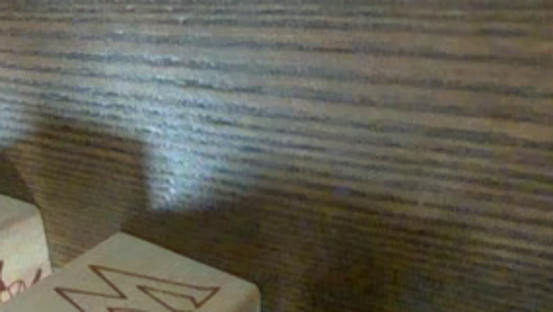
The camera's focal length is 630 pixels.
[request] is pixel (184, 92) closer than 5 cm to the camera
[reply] nope
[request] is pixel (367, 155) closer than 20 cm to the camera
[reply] yep
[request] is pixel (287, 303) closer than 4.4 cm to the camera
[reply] nope
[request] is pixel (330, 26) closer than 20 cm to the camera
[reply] yep
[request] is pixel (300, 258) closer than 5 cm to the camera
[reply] nope
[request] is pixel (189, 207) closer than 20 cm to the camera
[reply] yep
